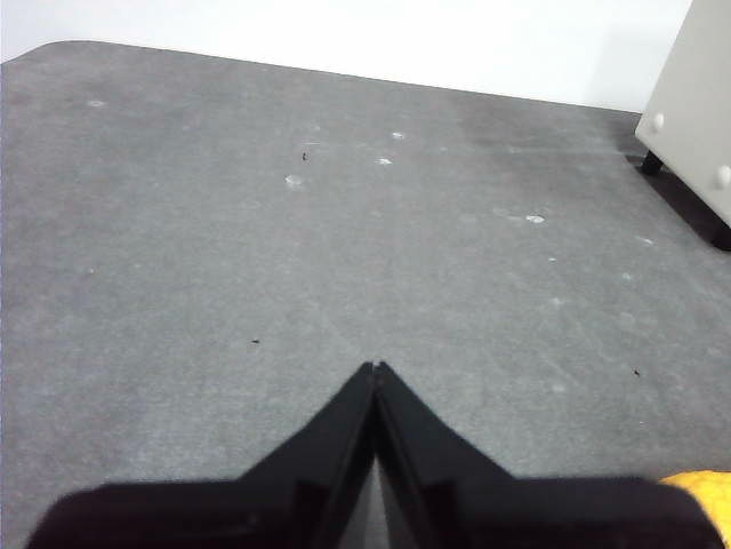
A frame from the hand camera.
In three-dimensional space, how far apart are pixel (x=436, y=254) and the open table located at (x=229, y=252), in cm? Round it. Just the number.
15
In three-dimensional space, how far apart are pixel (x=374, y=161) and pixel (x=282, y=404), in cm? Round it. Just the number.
30
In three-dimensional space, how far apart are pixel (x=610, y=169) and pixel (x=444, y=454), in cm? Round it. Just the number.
54
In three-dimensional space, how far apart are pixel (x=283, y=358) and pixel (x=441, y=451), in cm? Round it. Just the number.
20
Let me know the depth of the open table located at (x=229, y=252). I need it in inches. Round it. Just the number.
14
